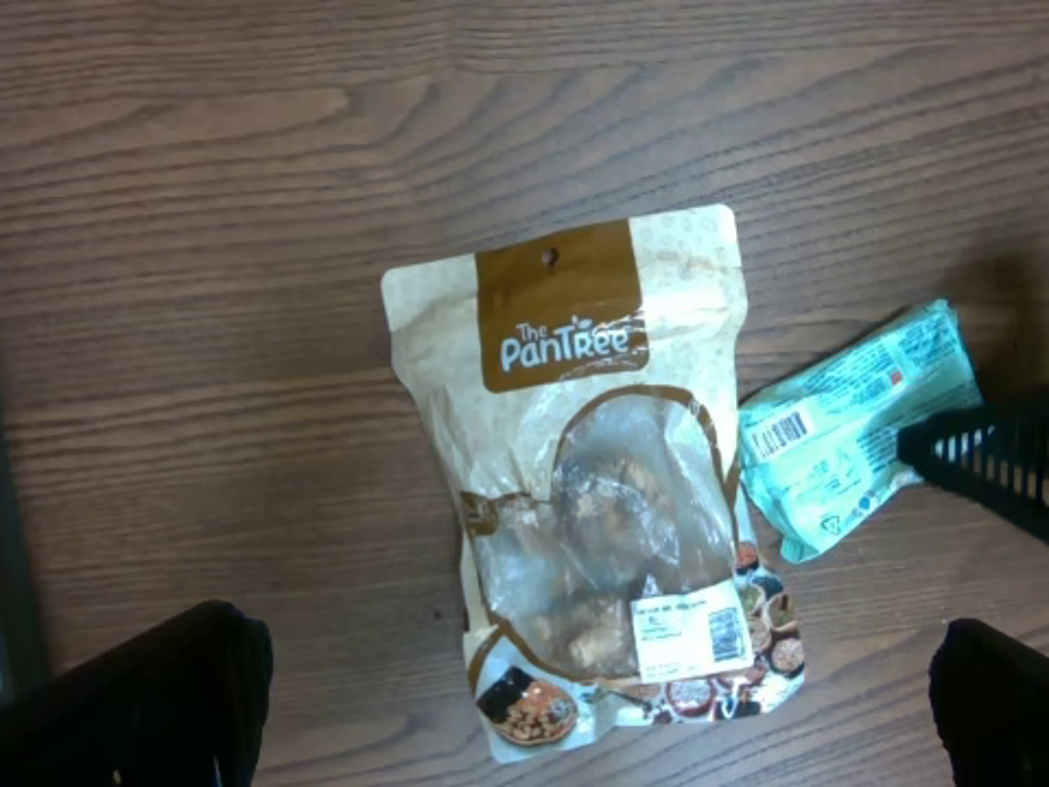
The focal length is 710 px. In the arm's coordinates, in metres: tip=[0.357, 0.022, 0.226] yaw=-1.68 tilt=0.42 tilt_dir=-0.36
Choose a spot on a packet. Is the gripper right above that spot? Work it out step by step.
Packet: pixel (562, 331)
Going straight down, the gripper lands at: (541, 452)
Offset right in the image ~ 0.008 m
Offset up in the image ~ 0.050 m
Image right, in the arm's axes = (cos(yaw), sin(yaw)) = (cos(-1.68), sin(-1.68)) = (-0.109, -0.994)
Image up, in the arm's axes = (-sin(yaw), cos(yaw)) = (0.994, -0.109)
Move = offset right * image right + offset up * image up = 0.008 * (-0.109, -0.994) + 0.050 * (0.994, -0.109) = (0.049, -0.013) m
New position = tip + move = (0.357, 0.022) + (0.049, -0.013) = (0.406, 0.009) m
Distance to move = sqrt(0.049**2 + (-0.013)**2) = 0.051 m
Lined up (within 0.02 m)? 0.051 >= 0.02, so no
